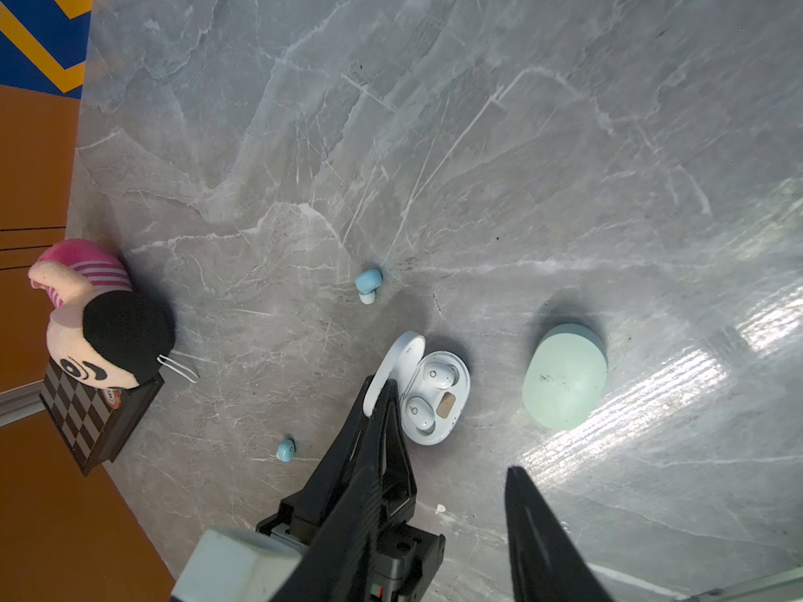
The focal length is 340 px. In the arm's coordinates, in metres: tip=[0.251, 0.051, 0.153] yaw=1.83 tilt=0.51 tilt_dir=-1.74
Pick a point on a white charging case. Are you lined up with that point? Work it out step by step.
White charging case: at (453, 412)
Where the gripper would land: (538, 320)
Gap right in the image ≈ -0.047 m
Gap up in the image ≈ -0.060 m
Image right, in the arm's axes = (cos(yaw), sin(yaw)) = (cos(1.83), sin(1.83)) = (-0.256, 0.967)
Image up, in the arm's axes = (-sin(yaw), cos(yaw)) = (-0.967, -0.256)
Move = gap right × image right + gap up × image up = -0.047 × (-0.256, 0.967) + (-0.060) × (-0.967, -0.256) = (0.070, -0.030) m
Goal = tip + move = (0.251, 0.051) + (0.070, -0.030) = (0.321, 0.021) m
Length of the move = √(0.070² + (-0.030)²) = 0.076 m
Lined up (within 0.02 m)? 0.076 ≥ 0.02, so no
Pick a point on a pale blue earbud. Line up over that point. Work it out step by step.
Pale blue earbud: at (368, 281)
Where the gripper would land: (538, 320)
Gap right in the image ≈ -0.124 m
Gap up in the image ≈ 0.014 m
Image right, in the arm's axes = (cos(yaw), sin(yaw)) = (cos(1.83), sin(1.83)) = (-0.256, 0.967)
Image up, in the arm's axes = (-sin(yaw), cos(yaw)) = (-0.967, -0.256)
Move = gap right × image right + gap up × image up = -0.124 × (-0.256, 0.967) + 0.014 × (-0.967, -0.256) = (0.018, -0.123) m
Goal = tip + move = (0.251, 0.051) + (0.018, -0.123) = (0.269, -0.072) m
Length of the move = √(0.018² + (-0.123)²) = 0.124 m
Lined up before the move (within 0.02 m)? 0.124 ≥ 0.02, so no
